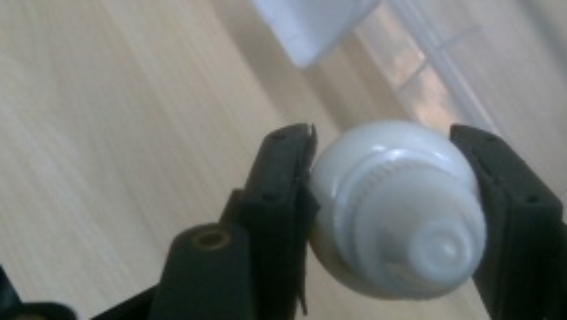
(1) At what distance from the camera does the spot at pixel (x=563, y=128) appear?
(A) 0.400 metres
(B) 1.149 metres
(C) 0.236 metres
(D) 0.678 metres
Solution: (C)
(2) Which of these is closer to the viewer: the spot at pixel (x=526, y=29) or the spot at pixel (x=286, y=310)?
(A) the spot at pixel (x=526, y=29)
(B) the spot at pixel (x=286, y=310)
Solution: (B)
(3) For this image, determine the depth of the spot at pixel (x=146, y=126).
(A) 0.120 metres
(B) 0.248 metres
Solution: (B)
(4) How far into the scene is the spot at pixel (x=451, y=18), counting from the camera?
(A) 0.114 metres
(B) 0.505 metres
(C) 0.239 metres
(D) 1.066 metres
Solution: (C)
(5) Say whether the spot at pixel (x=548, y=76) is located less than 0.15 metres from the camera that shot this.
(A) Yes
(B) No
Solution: (B)
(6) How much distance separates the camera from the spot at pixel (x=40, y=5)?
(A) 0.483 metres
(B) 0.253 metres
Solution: (B)
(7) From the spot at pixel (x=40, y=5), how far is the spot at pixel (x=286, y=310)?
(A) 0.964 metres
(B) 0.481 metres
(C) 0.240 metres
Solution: (C)
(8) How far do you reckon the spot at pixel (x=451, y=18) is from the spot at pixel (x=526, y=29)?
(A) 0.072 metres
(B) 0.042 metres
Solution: (B)
